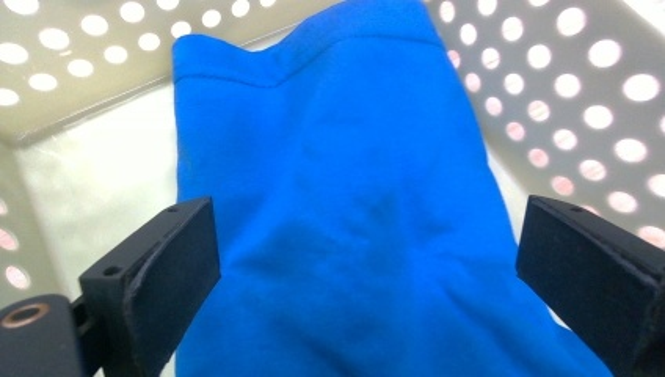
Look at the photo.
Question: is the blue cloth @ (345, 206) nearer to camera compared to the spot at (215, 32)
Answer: yes

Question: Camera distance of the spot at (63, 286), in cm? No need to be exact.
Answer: about 13 centimeters

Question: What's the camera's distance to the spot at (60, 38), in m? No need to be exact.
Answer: about 0.13 meters

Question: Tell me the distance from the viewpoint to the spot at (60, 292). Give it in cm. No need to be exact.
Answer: about 13 centimeters

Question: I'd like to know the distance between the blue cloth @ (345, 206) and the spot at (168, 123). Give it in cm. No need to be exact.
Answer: about 10 centimeters

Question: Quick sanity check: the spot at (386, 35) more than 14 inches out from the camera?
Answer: no

